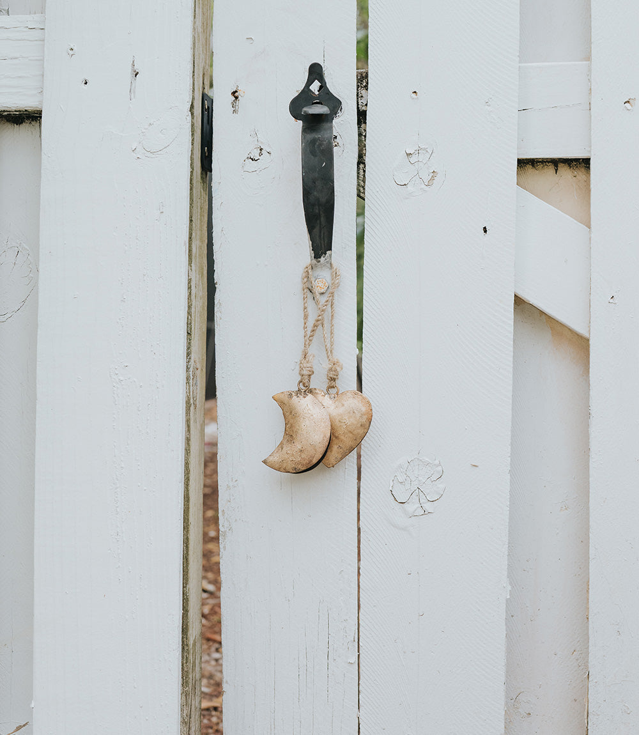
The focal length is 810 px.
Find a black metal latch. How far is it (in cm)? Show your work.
Location: (316, 157)
Edges: (315, 63), (321, 257)
Apparent size = sqrt((321 - 315)^2 + (257 - 63)^2) = 194 px
Physical size: about 18.6 cm
Depth = focal length * physical size / apparent size = 810 * 18.6 / 194 = 77.7 cm
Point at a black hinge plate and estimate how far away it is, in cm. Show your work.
Location: (206, 133)
Edges: (206, 92), (206, 170)
Apparent size = 170 - 92 = 78 px
Physical size: about 8.1 cm
Depth = focal length * physical size / apparent size = 810 * 8.1 / 78 = 84.1 cm
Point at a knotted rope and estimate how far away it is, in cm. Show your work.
Location: (315, 327)
Edges: (310, 263), (327, 392)
Apparent size = sqrt((327 - 310)^2 + (392 - 263)^2) = 130 px
Physical size: about 13.1 cm
Depth = focal length * physical size / apparent size = 810 * 13.1 / 130 = 81.6 cm
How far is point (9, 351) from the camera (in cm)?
84.7
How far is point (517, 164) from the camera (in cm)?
82.4
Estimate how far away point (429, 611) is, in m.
0.823
